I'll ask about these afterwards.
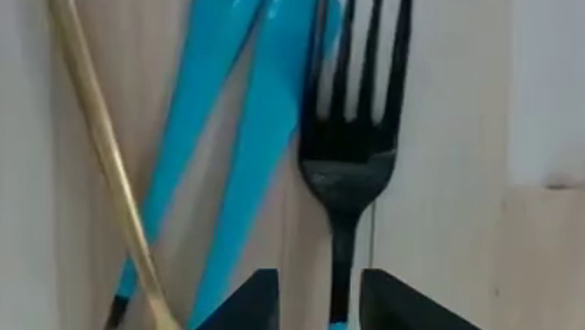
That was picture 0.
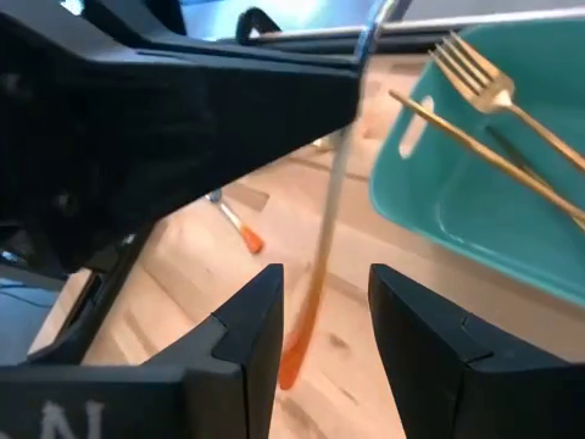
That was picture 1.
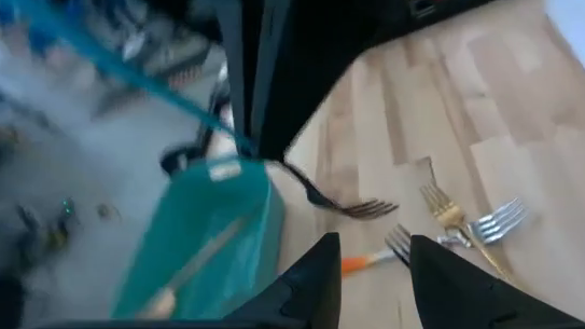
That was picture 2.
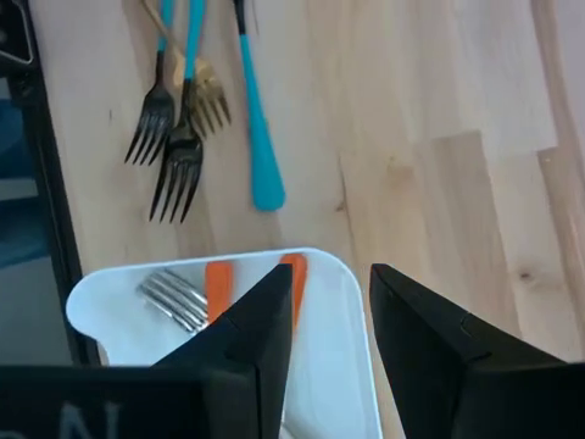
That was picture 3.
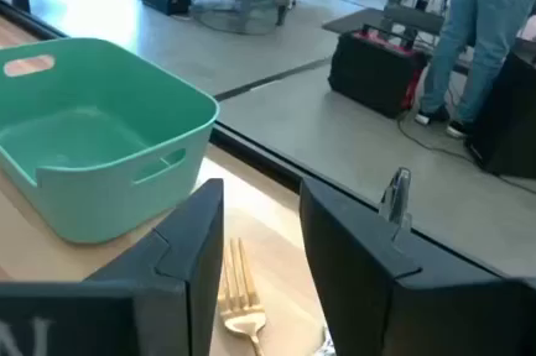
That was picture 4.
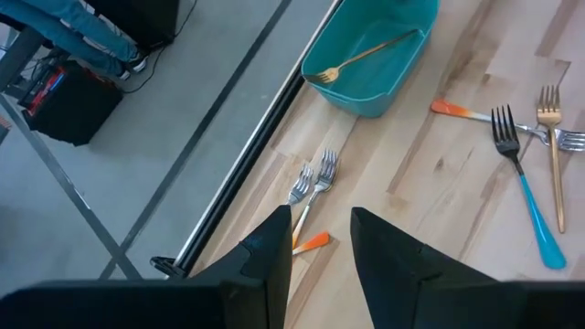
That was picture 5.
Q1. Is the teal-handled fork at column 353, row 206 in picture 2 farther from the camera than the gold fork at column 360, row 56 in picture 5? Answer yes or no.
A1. No

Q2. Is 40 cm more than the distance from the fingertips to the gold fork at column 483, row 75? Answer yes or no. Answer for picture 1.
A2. Yes

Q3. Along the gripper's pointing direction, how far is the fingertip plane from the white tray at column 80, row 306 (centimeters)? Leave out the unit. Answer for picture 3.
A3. 7

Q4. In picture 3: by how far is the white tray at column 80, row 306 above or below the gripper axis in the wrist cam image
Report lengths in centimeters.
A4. 5 down

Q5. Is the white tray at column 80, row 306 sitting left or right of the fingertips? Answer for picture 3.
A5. left

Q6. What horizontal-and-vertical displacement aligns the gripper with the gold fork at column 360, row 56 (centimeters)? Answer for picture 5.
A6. 9 to the right, 6 up

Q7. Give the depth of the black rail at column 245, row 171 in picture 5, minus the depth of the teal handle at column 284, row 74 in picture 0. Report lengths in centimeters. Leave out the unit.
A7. 39

